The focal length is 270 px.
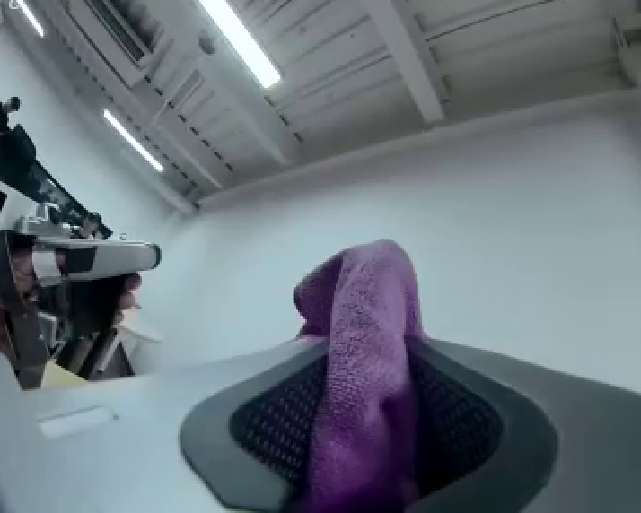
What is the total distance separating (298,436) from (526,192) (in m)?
1.402

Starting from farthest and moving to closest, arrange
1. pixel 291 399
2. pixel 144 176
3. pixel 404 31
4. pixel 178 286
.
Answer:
pixel 144 176, pixel 178 286, pixel 404 31, pixel 291 399

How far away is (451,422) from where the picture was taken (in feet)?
0.246

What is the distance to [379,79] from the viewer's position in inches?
69.90

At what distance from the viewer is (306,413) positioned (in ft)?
0.294

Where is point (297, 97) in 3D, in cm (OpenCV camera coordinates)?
(-26.7, -146.6, 228.6)

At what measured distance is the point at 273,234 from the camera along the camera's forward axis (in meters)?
2.365

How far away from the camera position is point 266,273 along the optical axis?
2093 millimetres

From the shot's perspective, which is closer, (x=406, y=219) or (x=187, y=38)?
(x=406, y=219)

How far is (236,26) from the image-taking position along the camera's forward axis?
4.365 feet

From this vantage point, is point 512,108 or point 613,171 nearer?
point 613,171

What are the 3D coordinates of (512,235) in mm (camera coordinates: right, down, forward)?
(829, -65, 992)

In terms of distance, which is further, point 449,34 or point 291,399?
point 449,34

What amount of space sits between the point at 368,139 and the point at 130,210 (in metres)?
4.109

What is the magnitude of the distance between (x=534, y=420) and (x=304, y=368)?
2.58 inches

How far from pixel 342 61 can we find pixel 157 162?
3.521 m

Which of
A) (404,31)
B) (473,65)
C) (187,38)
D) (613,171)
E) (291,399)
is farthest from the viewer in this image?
(187,38)

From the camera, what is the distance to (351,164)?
7.198 feet

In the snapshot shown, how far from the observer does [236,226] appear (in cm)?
299.3

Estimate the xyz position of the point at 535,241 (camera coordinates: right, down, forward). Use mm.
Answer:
(886, -33, 907)

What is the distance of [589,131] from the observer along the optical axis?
2.904 ft

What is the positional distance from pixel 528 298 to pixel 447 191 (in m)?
0.764

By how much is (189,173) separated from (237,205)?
5.673 feet
